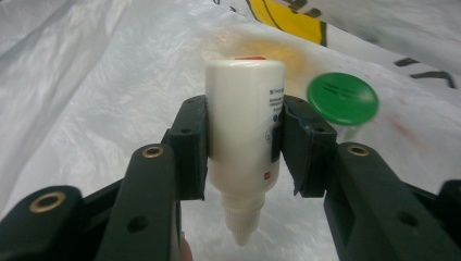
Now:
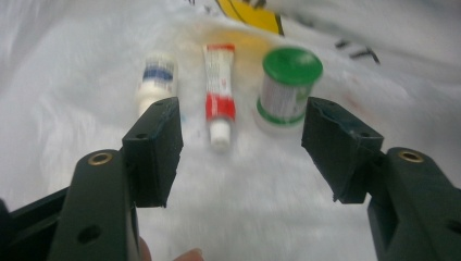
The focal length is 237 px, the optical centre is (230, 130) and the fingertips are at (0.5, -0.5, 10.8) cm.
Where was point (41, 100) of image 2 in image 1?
[62, 126]
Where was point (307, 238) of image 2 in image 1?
out of view
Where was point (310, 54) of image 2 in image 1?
[363, 83]
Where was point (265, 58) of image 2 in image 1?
[310, 84]
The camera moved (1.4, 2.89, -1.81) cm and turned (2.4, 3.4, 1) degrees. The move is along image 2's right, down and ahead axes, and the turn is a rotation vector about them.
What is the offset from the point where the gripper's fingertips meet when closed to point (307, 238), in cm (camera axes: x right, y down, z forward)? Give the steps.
Match in image 1: out of view, so can't triangulate
Depth ≈ 14.0 cm
Right of the camera = (x − centre x) × depth / focal length = (307 − 230) × 14.0 / 237 = 4.5 cm
Down from the camera = (y − centre y) × depth / focal length = (238 − 130) × 14.0 / 237 = 6.4 cm
Offset = (right, down, depth) − fingertips = (4.5, 6.4, 14.0) − (0.5, -0.5, 10.8) = (4.0, 6.9, 3.2) cm
Would the fingertips close on that exact spot? no
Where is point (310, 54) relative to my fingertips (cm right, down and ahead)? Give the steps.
Match in image 1: (363, 83)
Lens distortion: small
With the camera's turn undone = (363, 83) rotated by (-2.4, -3.4, -1) degrees = (343, 92)
Disparity in y = 92 − 54 = 38 px
Pixels from centre = 92 − 130 = -38 px
Depth = (focal length × move down − pixels from centre × move ahead) / disparity = (237 × 2.89 − (-38) × (-1.81)) / 38 = (684.93 − 68.78) / 38 = 616.15 / 38 = 16.2 cm
Right of the camera = (x − centre x) × depth / focal length = (310 − 230) × 16.2 / 237 = 5.5 cm
Down from the camera = (y − centre y) × depth / focal length = (54 − 130) × 16.2 / 237 = -5.2 cm
Offset = (right, down, depth) − fingertips = (5.5, -5.2, 16.2) − (0.5, -0.5, 10.8) = (5.0, -4.7, 5.4) cm
Would the fingertips close on that exact spot? no
